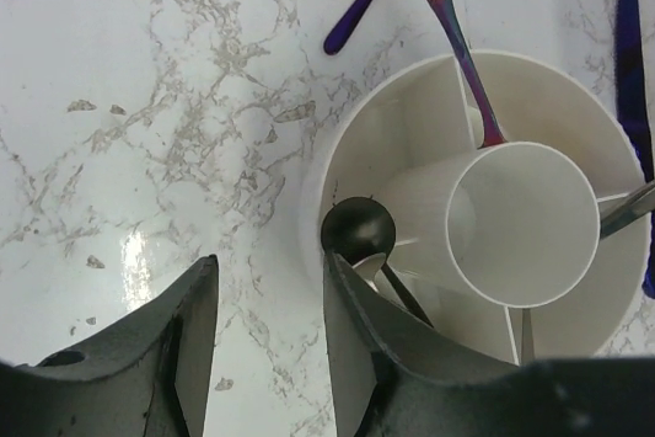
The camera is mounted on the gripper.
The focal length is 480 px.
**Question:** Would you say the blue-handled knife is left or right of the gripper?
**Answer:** right

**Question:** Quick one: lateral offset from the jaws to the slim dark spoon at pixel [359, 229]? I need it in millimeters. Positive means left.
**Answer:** -35

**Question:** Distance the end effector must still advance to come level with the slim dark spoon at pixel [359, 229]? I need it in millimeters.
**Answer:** 35

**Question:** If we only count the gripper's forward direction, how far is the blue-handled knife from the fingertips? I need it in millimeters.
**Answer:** 189

